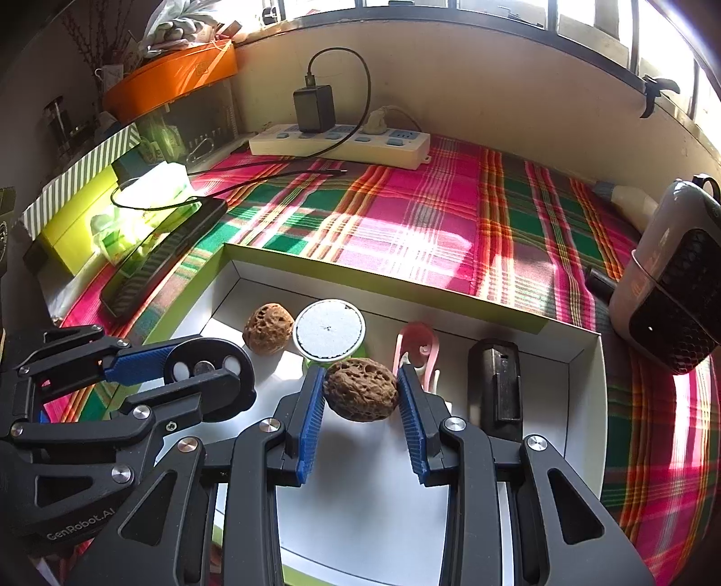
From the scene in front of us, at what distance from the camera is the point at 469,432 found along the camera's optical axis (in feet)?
0.238

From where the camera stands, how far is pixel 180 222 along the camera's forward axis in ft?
0.876

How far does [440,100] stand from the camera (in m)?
0.312

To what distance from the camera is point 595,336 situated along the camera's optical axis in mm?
109

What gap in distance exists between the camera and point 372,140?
0.289m

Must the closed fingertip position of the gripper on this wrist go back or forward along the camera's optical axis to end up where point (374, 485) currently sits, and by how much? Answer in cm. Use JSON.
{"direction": "back", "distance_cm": 2.0}

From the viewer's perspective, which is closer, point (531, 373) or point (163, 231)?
point (531, 373)

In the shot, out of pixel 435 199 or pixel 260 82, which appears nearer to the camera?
pixel 435 199

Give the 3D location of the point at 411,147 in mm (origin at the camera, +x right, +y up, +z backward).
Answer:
(60, 173, -272)

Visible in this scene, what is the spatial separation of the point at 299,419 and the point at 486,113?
0.427 meters

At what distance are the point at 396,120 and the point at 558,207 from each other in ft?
0.839

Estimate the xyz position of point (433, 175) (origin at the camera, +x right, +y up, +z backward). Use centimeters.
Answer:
(8.4, 14.2, -27.8)

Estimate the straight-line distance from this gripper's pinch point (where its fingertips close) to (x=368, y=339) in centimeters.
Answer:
3.2

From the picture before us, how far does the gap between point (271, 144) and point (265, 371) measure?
32.7 cm

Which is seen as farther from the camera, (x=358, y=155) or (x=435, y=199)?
(x=358, y=155)

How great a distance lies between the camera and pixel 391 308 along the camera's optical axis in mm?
156

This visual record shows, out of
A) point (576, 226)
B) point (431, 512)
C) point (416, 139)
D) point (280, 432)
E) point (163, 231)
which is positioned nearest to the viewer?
point (280, 432)

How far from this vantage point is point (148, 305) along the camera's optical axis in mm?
189

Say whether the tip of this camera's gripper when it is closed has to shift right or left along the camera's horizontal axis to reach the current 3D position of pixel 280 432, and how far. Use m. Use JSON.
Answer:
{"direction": "left", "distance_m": 0.025}

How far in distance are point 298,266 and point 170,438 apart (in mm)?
131

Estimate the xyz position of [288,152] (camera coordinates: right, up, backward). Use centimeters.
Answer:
(-9.6, 20.5, -33.1)

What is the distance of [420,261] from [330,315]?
0.093m

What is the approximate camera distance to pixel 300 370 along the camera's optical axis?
14.8cm

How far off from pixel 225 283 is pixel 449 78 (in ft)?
1.267

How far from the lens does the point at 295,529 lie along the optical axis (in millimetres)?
96

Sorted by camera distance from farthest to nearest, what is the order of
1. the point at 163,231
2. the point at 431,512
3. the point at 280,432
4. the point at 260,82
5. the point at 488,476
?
1. the point at 260,82
2. the point at 163,231
3. the point at 431,512
4. the point at 280,432
5. the point at 488,476

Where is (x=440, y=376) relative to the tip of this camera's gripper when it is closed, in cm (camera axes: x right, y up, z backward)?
(4.3, -0.3, -1.1)
